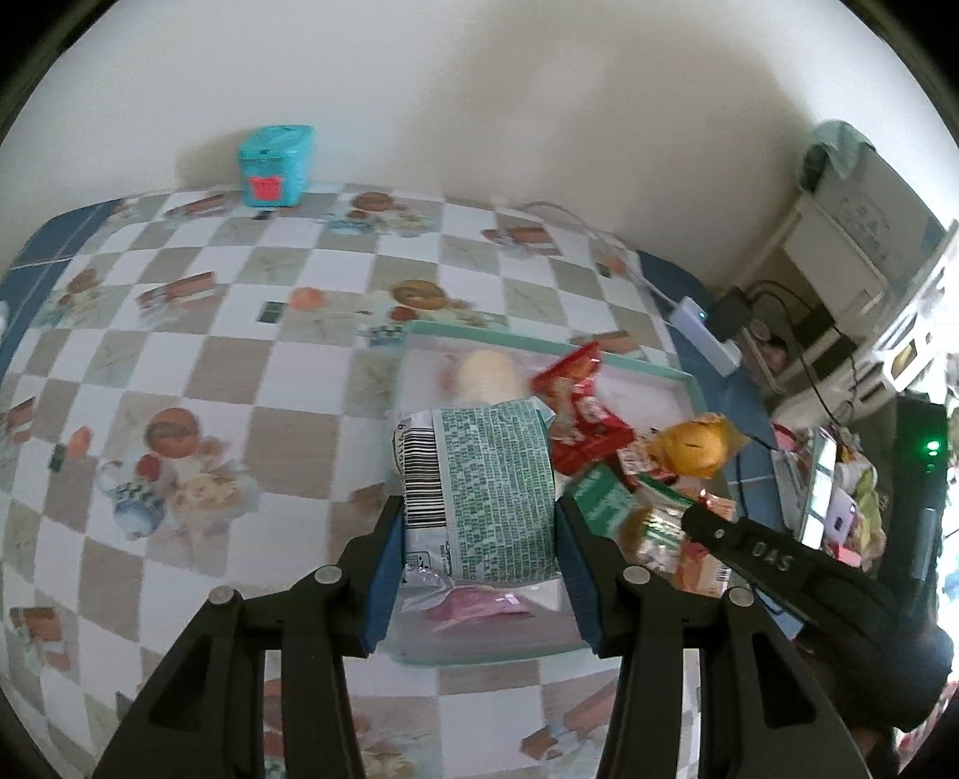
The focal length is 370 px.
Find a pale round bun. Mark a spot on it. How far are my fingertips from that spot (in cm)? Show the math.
Where the fingertips would meet: pixel (477, 507), depth ≈ 13.1 cm
Pale round bun: pixel (489, 375), depth ≈ 24.6 cm
Forward = object depth − fingertip depth = 24.6 − 13.1 = 11.5 cm
Right of the fingertips ≈ 0.8 cm
Down from the fingertips ≈ -5.9 cm
Distance = √(forward² + right² + down²) = √(11.5² + 0.8² + (-5.9)²) = 12.9 cm
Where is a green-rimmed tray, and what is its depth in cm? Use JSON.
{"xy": [678, 376], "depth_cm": 33.8}
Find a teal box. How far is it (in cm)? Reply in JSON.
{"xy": [274, 165], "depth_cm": 28.5}
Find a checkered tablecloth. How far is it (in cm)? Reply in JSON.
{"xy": [180, 336], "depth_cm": 23.2}
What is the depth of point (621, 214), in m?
0.468
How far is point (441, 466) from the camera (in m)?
0.112
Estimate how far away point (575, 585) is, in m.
0.083
